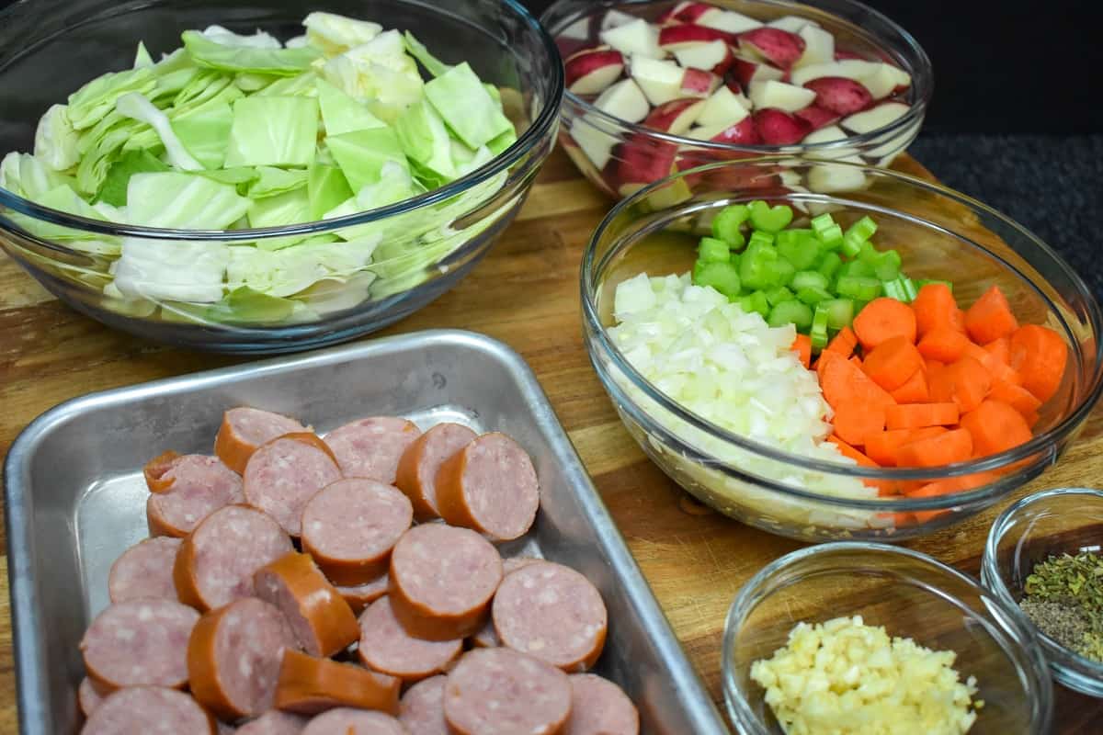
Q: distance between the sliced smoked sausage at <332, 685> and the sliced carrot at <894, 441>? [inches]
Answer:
About 7.2 inches apart.
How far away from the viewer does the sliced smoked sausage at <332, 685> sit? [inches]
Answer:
That's 16.0 inches.
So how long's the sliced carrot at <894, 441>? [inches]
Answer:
It's about 1.0 inches long.
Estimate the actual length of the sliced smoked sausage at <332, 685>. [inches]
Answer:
Probably 1.2 inches.
